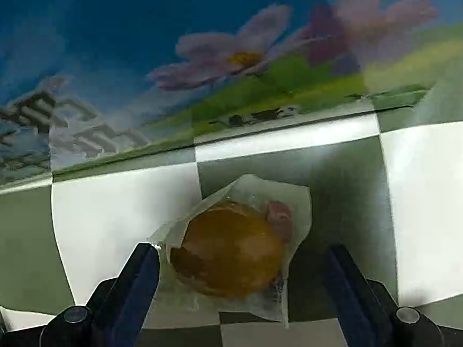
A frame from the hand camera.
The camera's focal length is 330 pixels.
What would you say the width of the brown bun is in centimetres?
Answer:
Roughly 3.6 cm.
